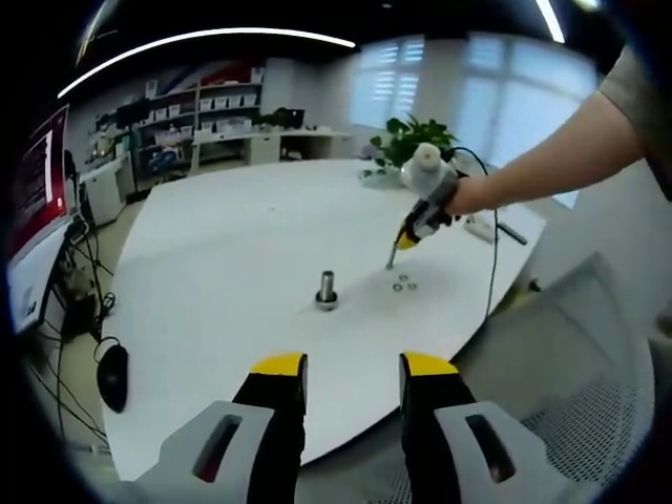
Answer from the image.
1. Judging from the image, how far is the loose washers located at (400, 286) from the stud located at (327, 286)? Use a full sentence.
The Euclidean distance from the loose washers located at (400, 286) to the stud located at (327, 286) measures 16.4 cm.
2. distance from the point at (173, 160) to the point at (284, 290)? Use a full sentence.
As the crow flies, the point at (173, 160) to the point at (284, 290) is 445.7 cm.
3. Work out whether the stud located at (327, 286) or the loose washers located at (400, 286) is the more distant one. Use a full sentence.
Between the loose washers located at (400, 286) and the stud located at (327, 286), the one that lies farther from the camera is the loose washers.
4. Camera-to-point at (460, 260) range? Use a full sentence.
The point at (460, 260) appears at a camera distance of 53.9 cm.
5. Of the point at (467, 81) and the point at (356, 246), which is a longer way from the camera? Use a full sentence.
Of the point at (467, 81) and the point at (356, 246), the camera is farther from the point at (467, 81).
